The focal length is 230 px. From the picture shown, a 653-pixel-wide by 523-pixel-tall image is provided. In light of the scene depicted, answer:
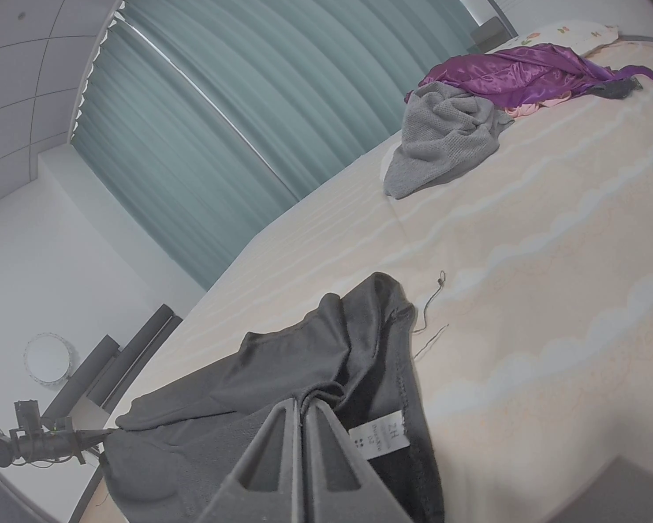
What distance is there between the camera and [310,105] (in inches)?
53.26

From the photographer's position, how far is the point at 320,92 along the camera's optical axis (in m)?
1.30

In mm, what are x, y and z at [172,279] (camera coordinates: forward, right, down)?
(2249, -1748, 174)

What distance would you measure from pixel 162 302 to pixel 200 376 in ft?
7.71

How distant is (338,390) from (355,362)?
0.03m

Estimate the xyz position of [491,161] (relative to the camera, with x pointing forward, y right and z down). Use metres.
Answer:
(0.243, 0.205, -0.125)

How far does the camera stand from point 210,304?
27.50 inches

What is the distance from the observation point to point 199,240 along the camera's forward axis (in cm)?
212.8

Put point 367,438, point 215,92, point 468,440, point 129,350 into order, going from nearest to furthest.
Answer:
point 468,440 < point 367,438 < point 215,92 < point 129,350

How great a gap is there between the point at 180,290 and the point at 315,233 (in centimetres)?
245.6

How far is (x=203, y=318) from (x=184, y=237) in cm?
192.8

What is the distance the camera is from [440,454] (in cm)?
7.6

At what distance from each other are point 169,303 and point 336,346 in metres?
2.64

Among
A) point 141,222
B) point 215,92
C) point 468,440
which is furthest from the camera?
point 141,222

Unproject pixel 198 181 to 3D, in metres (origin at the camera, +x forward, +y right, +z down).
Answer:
(1.771, -1.100, -0.728)

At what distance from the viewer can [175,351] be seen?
1.776 ft

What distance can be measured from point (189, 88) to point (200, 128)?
33.4 centimetres

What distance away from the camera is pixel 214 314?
55.0cm

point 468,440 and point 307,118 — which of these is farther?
point 307,118

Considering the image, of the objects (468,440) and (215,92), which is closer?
(468,440)

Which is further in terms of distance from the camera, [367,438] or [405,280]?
[405,280]

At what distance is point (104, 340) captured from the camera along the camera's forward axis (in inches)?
55.33

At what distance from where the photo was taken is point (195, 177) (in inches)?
69.07
